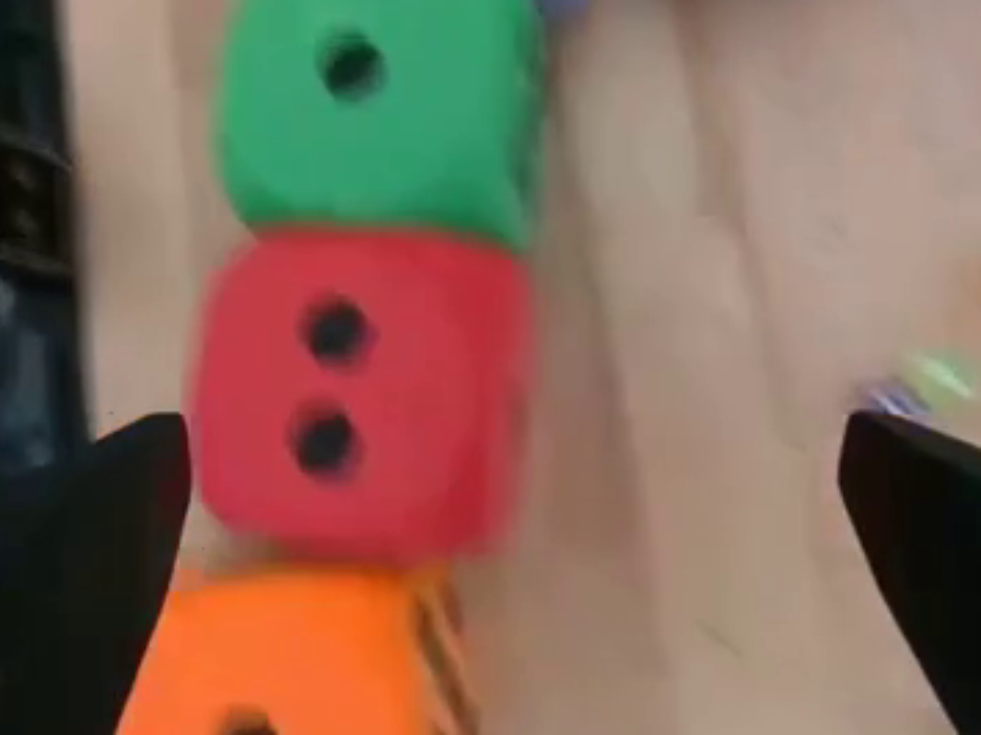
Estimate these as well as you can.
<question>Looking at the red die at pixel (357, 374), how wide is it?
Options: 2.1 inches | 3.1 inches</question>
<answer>3.1 inches</answer>
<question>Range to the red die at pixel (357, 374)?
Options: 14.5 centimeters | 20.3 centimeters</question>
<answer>20.3 centimeters</answer>
